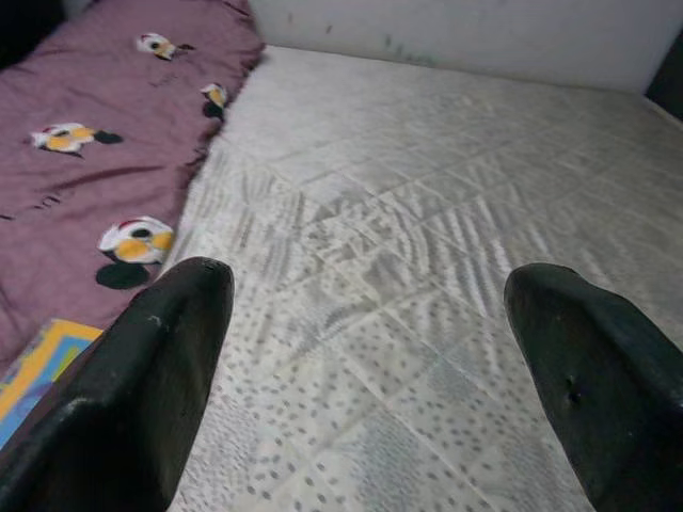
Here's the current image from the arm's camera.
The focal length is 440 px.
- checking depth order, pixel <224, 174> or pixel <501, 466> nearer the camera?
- The nearer to the camera, of pixel <224, 174> and pixel <501, 466>, is pixel <501, 466>.
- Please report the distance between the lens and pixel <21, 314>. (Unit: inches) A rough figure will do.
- Seen from the camera, pixel <21, 314> lies at a depth of 17 inches.
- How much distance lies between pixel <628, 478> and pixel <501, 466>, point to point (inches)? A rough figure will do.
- The estimated distance from pixel <501, 466> to pixel <628, 478> is 16 inches.
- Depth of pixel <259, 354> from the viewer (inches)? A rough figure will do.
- Pixel <259, 354> sits 19 inches from the camera.
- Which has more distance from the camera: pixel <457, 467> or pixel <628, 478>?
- Depth comparison of pixel <628, 478> and pixel <457, 467>: the farther is pixel <457, 467>.
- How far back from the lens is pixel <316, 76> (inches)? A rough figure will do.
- The distance from the camera to pixel <316, 76> comes out to 46 inches.
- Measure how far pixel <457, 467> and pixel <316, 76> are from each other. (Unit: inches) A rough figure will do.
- The vector from pixel <457, 467> to pixel <316, 76> has a length of 41 inches.
